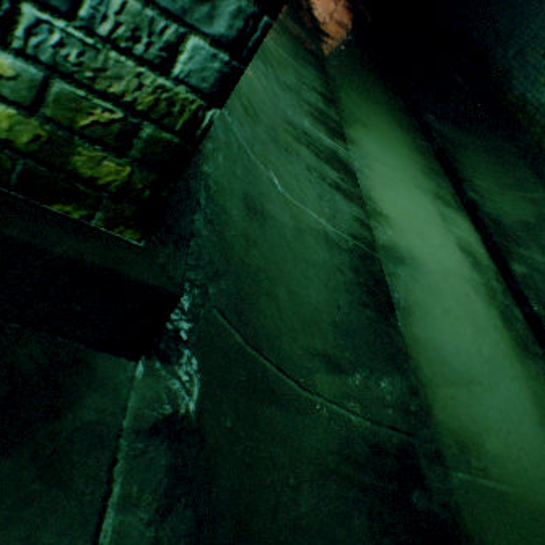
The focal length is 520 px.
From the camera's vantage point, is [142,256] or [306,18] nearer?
[142,256]

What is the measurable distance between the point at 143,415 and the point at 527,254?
14.8ft

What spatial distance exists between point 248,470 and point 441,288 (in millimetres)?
2513

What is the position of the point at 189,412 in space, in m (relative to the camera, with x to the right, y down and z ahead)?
(-0.18, 0.32, 1.25)

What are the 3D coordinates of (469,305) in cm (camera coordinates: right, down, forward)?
(142, 23, 359)

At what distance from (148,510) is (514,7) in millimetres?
9646

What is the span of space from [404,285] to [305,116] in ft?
5.15

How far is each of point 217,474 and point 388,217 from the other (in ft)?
9.72

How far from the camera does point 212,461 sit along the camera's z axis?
126 centimetres

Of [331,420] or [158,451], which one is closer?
[158,451]

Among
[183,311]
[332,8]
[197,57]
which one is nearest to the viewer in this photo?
[197,57]

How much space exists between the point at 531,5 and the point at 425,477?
8.46 metres

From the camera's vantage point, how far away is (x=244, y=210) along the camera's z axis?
219 centimetres

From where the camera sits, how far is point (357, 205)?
339 centimetres

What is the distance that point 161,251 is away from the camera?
116cm

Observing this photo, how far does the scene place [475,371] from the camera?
2999 mm

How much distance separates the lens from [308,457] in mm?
1662

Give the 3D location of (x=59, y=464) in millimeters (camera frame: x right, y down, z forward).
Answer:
(-372, 340, 1003)

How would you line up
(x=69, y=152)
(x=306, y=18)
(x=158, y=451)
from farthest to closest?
(x=306, y=18), (x=158, y=451), (x=69, y=152)

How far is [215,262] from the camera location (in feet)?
5.61

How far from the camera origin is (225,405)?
1410 millimetres

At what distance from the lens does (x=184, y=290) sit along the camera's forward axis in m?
1.47

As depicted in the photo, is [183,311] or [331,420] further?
[331,420]
